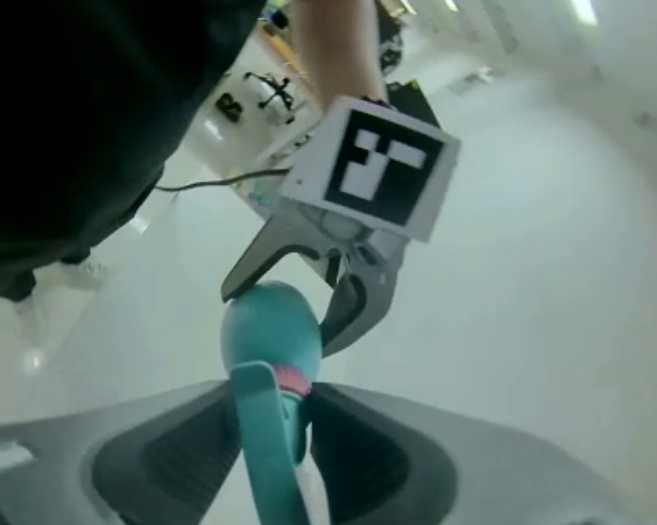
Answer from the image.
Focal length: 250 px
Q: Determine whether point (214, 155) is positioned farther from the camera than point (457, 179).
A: No
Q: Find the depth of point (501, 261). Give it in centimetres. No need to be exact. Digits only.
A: 125
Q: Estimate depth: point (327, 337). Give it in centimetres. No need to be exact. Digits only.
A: 22
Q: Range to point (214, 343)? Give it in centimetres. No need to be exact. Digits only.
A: 38
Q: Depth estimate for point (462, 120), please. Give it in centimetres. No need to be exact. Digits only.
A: 202
